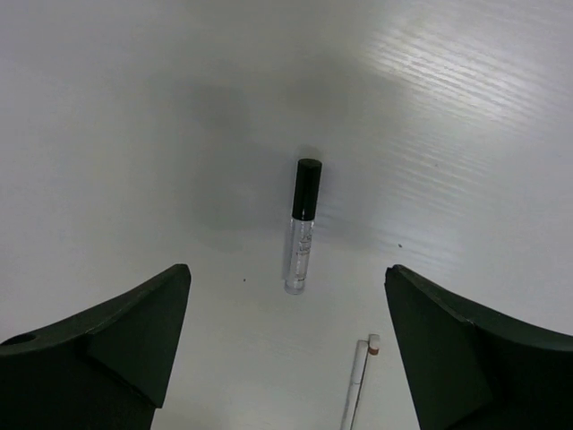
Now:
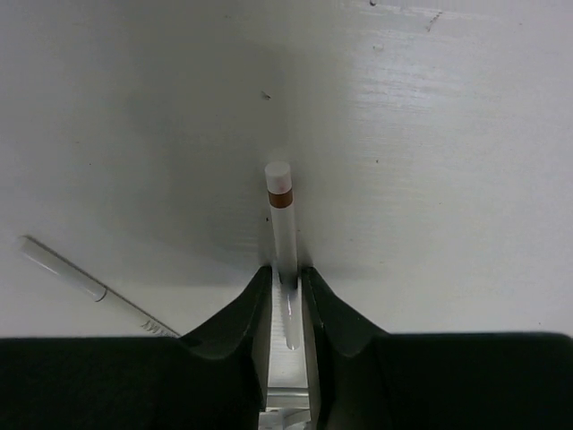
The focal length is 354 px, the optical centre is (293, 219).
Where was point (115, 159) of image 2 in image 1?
[333, 321]
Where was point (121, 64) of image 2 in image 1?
[358, 295]
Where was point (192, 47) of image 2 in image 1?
[384, 296]
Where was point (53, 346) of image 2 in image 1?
on the gripper
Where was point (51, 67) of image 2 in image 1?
[334, 291]
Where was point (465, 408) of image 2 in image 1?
on the gripper
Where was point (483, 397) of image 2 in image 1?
on the gripper
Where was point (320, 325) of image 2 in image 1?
on the gripper
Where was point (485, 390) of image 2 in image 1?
on the gripper
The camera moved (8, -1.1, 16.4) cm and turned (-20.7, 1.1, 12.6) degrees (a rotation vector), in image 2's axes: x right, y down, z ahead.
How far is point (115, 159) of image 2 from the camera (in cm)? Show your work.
In image 1: (333, 321)
Lens distortion: small
Corrected for the turn = (333, 321) rotated by (20.7, -1.1, -12.6) degrees = (332, 181)
Parallax in x = 332 - 115 = 217 px
Pixels from centre = 332 - 293 = 39 px
Depth = (focal length × move right - pixels from centre × move ahead) / parallax = (354 × 8 - 39 × 16.4) / 217 = (2832 - 639.6) / 217 = 2192.4 / 217 = 10.1 cm
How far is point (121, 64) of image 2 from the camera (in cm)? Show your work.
In image 1: (358, 295)
Lens distortion: small
Corrected for the turn = (358, 295) rotated by (20.7, -1.1, -12.6) degrees = (352, 151)
Parallax in x = 352 - 121 = 231 px
Pixels from centre = 352 - 293 = 59 px
Depth = (focal length × move right - pixels from centre × move ahead) / parallax = (354 × 8 - 59 × 16.4) / 231 = (2832 - 967.6) / 231 = 1864.4 / 231 = 8.1 cm
